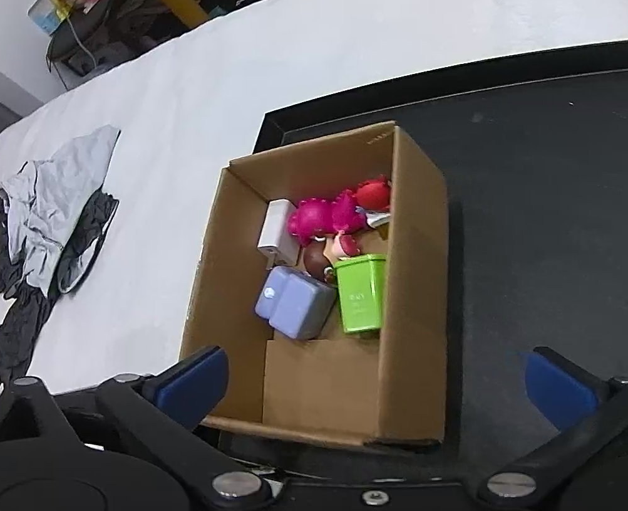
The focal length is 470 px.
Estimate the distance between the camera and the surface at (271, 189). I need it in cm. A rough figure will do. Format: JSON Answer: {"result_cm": 38}
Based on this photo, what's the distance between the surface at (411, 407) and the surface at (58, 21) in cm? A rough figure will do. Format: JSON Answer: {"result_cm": 188}
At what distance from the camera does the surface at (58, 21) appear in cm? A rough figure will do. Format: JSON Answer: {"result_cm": 145}
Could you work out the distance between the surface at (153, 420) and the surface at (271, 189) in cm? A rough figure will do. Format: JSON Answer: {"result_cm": 31}
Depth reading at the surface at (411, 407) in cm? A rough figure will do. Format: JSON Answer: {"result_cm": 24}
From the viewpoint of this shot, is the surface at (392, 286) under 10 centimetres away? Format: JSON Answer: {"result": false}
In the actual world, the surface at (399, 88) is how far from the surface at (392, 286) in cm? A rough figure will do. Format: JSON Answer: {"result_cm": 24}
